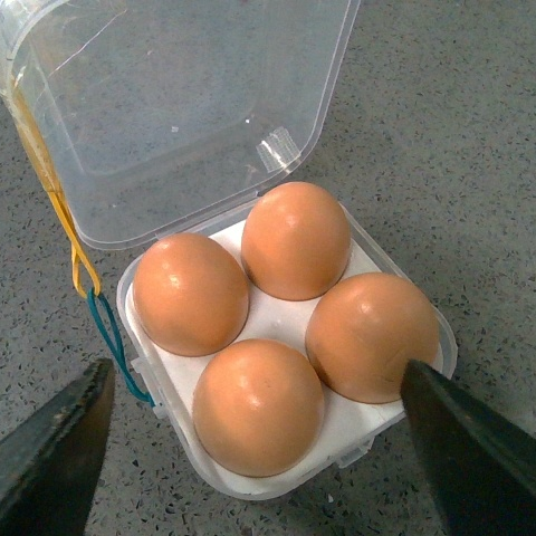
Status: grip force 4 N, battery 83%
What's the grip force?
4 N
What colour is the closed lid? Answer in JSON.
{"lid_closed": false, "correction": "The lid is open, not closed", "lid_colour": "clear"}
Going 0.01 meters along the direction the fingers point: short of the box at column 348, row 441 still?
yes
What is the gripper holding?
Nothing, as far as can be seen
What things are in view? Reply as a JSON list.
["four brown eggs", "clear plastic box with open lid", "yellow band", "blue-green band", "speckled grey surface", "dark gripper fingers"]
